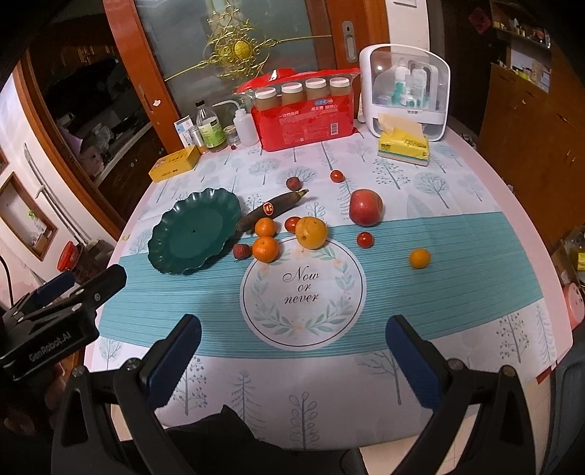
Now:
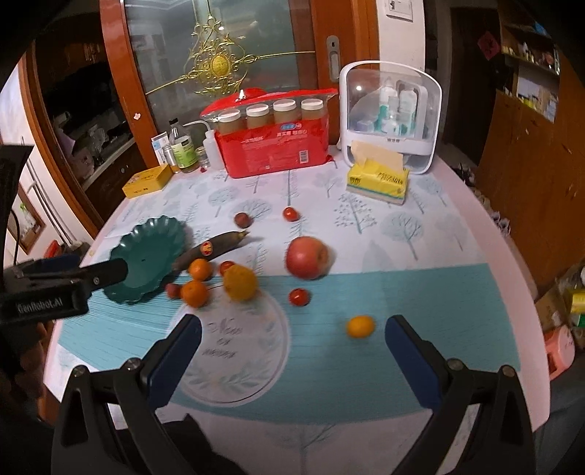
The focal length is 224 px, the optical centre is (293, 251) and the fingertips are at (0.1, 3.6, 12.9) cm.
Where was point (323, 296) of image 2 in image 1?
[383, 238]
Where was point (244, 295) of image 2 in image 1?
[317, 243]
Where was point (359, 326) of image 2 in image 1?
[420, 257]
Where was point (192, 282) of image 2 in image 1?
[261, 239]
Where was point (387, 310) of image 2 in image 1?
[435, 246]
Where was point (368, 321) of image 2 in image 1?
[425, 253]
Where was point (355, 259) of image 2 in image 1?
[400, 209]
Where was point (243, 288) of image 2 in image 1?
[317, 235]
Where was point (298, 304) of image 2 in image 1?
[365, 246]
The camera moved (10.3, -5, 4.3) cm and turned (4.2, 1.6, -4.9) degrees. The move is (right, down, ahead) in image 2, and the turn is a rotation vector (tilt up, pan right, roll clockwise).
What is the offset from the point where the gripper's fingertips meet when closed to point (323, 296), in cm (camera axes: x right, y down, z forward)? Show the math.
Same point in image 1: (383, 238)
Lens distortion: too large to triangulate
Estimated depth ≈ 33.5 cm
Right of the camera ≈ 4.5 cm
Down from the camera ≈ 6.9 cm
From the fingertips = (right, down, depth) − fingertips = (4.5, 6.9, 33.5) − (0.1, 3.6, 12.9) = (4.4, 3.3, 20.6) cm
Between the fingers? no
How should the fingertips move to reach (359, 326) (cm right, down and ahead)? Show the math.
Same point in image 1: (420, 257)
Lens distortion: too large to triangulate
Estimated depth ≈ 27.2 cm
Right of the camera ≈ 8.6 cm
Down from the camera ≈ 9.7 cm
From the fingertips = (right, down, depth) − fingertips = (8.6, 9.7, 27.2) − (0.1, 3.6, 12.9) = (8.5, 6.1, 14.3) cm
Between the fingers? no
